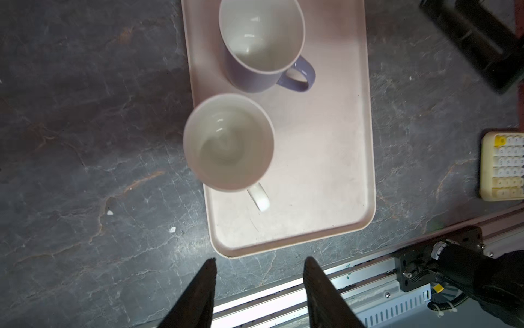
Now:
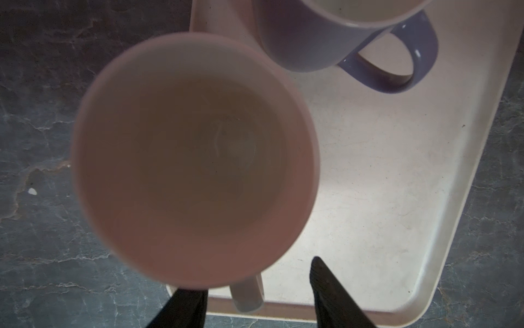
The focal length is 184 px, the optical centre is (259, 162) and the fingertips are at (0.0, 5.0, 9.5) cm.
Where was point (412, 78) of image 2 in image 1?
[308, 83]
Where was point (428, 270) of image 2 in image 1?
[369, 187]
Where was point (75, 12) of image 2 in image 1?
[119, 95]
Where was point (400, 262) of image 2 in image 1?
[352, 187]
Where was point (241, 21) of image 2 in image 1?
[217, 75]
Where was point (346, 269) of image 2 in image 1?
[321, 203]
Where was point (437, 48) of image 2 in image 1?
[313, 68]
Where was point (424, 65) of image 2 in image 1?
[310, 77]
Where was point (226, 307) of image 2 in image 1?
[253, 249]
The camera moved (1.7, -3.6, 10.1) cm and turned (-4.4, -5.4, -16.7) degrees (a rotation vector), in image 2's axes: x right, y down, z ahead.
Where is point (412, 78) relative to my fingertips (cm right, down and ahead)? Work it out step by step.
Same point in image 1: (308, 83)
Lens distortion: small, but non-square pixels can throw off triangulation
Estimated depth: about 10.2 cm
Right of the camera: about 8.5 cm
Down from the camera: about -4.4 cm
From the fingertips = (right, down, depth) - fingertips = (8.5, -4.4, 10.2) - (0.0, 5.0, 9.5) = (8.5, -9.4, 0.7) cm
Between the fingers? no
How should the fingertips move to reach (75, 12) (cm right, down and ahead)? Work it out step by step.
Same point in image 1: (119, 95)
Lens distortion: small
Corrected for the turn = (119, 95) rotated by (4.4, 5.4, 16.7) degrees = (166, 49)
Disparity in x = 166 - 75 = 91 px
Pixels from centre = 166 - 259 = -93 px
Depth = (focal length * move right - pixels from centre * move ahead) / disparity = (184 * 1.7 - (-93) * 10.1) / 91 = (312.8 - (-939.3)) / 91 = 1252.1 / 91 = 13.8 cm
Right of the camera: about -13.9 cm
Down from the camera: about -10.6 cm
From the fingertips = (right, down, depth) - fingertips = (-13.9, -10.6, 13.8) - (0.0, 5.0, 9.5) = (-13.9, -15.6, 4.3) cm
Between the fingers? no
